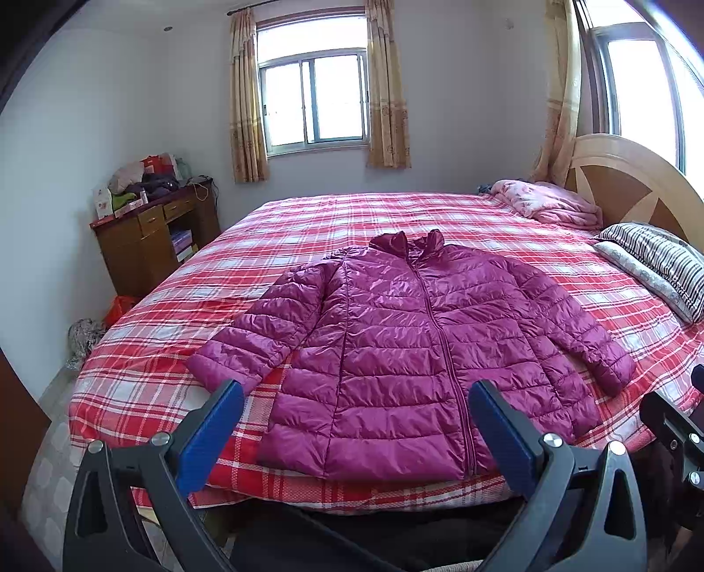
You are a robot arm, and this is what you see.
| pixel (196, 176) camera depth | 203.9 centimeters. |
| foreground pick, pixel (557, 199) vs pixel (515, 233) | Pixel (515, 233). |
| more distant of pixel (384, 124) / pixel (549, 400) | Pixel (384, 124). |
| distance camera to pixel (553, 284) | 46.1 centimeters. |
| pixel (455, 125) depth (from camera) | 188.3 centimeters. |
